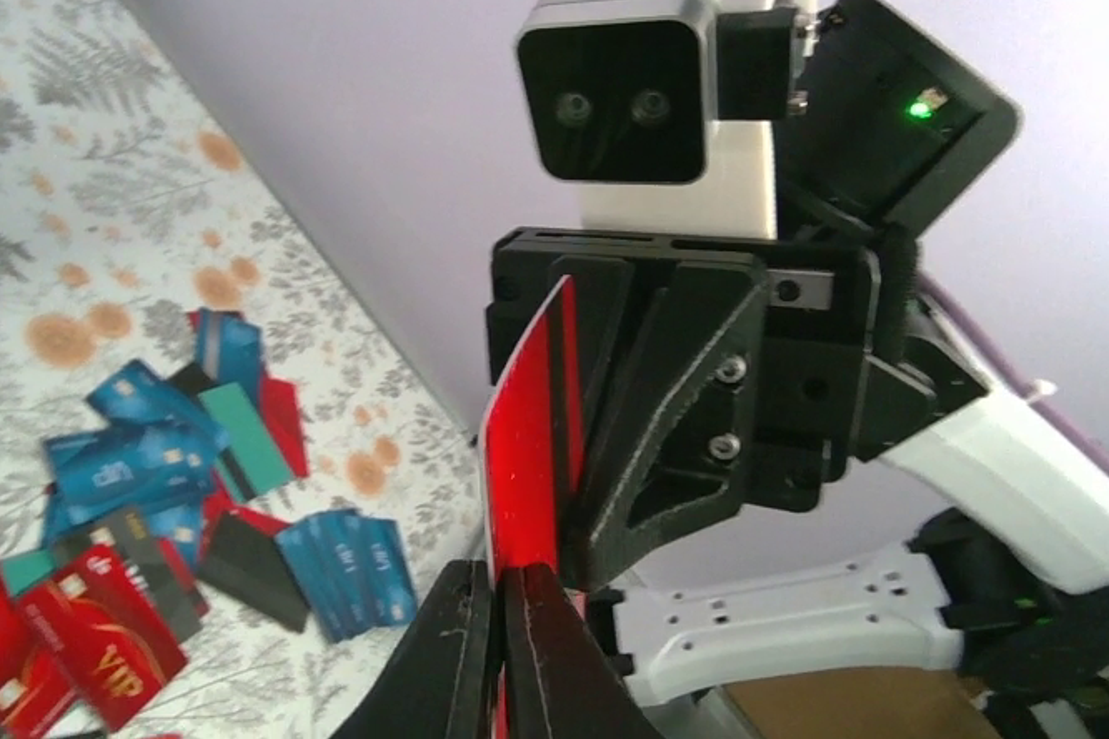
Question: Which vertical direction in the frame gets the large blue VIP card seen at (230, 340) over to the red VIP card seen at (87, 611)? Format: JSON
Answer: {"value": "down"}

Question: The large blue VIP card seen at (230, 340) is where the red VIP card seen at (87, 611) needs to go. Does it have to move closer to the camera or farther from the camera? Format: JSON
Answer: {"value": "farther"}

Question: Say right or left: which way should the red VIP card seen at (87, 611) move to be centred horizontally in this photo? Format: JSON
Answer: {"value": "right"}

